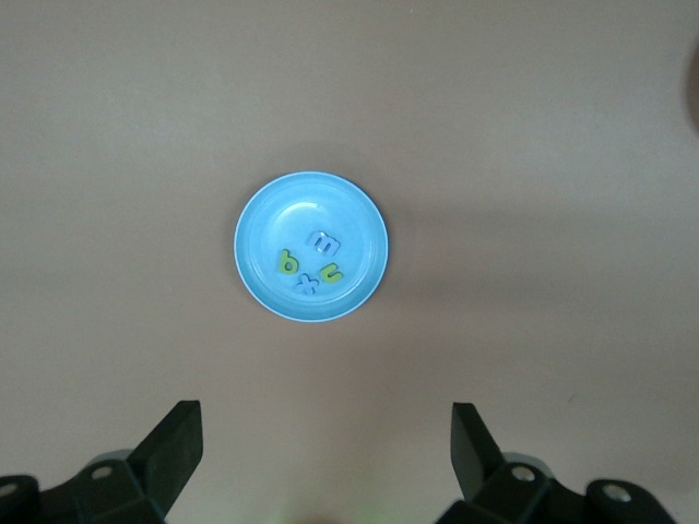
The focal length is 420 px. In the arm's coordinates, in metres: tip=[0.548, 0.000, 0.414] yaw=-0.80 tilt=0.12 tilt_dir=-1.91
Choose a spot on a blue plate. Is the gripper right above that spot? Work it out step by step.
Blue plate: pixel (311, 237)
Spot straight below the gripper: (328, 253)
Offset right in the image ≈ -0.022 m
Offset up in the image ≈ 0.022 m
Image right, in the arm's axes = (cos(yaw), sin(yaw)) = (cos(-0.80), sin(-0.80)) = (0.697, -0.717)
Image up, in the arm's axes = (-sin(yaw), cos(yaw)) = (0.717, 0.697)
Move = offset right * image right + offset up * image up = -0.022 * (0.697, -0.717) + 0.022 * (0.717, 0.697) = (0.000, 0.031) m
Target = tip + move = (0.548, 0.000) + (0.000, 0.031) = (0.548, 0.031) m
Distance to move = sqrt(0.000^2 + 0.031^2) = 0.031 m
Lined up (within 0.02 m)? 0.031 >= 0.02, so no
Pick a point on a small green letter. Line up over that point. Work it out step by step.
Small green letter: pixel (289, 264)
Spot straight below the gripper: (328, 253)
Offset right in the image ≈ -0.053 m
Offset up in the image ≈ -0.014 m
Image right, in the arm's axes = (cos(yaw), sin(yaw)) = (cos(-0.80), sin(-0.80)) = (0.697, -0.717)
Image up, in the arm's axes = (-sin(yaw), cos(yaw)) = (0.717, 0.697)
Move = offset right * image right + offset up * image up = -0.053 * (0.697, -0.717) + (-0.014) * (0.717, 0.697) = (-0.047, 0.028) m
Target = tip + move = (0.548, 0.000) + (-0.047, 0.028) = (0.501, 0.028) m
Distance to move = sqrt((-0.047)^2 + 0.028^2) = 0.055 m
Lined up to begin with (within 0.02 m)? 0.055 >= 0.02, so no
